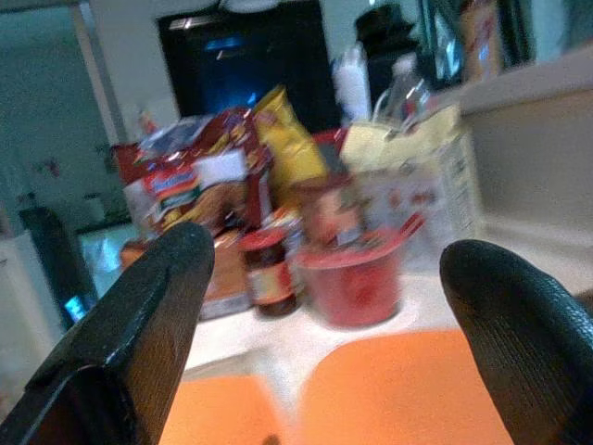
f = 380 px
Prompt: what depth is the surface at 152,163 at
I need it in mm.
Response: 501 millimetres

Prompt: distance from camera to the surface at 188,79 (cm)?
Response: 82.3 centimetres

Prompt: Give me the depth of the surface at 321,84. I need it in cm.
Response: 81.3 centimetres

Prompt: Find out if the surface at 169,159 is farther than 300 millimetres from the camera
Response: Yes

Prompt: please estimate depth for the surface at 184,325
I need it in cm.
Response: 8.2 centimetres

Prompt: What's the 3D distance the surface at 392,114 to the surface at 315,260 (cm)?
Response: 29.0 centimetres

